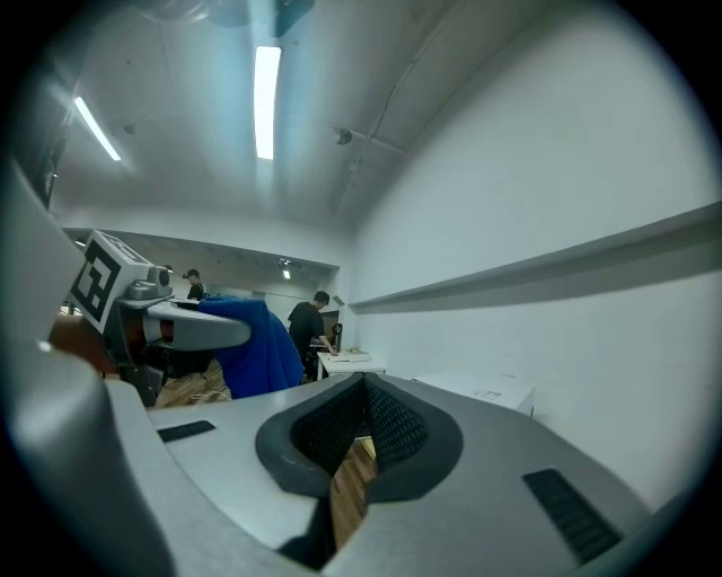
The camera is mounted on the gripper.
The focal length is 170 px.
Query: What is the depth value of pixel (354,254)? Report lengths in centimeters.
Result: About 283.7 cm
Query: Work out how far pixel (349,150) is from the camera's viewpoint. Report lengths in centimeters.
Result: About 176.0 cm
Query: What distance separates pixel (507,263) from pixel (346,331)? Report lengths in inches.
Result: About 94.6 in
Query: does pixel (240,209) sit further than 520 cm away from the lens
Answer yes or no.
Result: No
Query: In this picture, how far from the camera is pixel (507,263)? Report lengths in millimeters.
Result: About 607 mm
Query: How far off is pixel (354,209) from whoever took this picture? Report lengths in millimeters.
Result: About 2830 mm
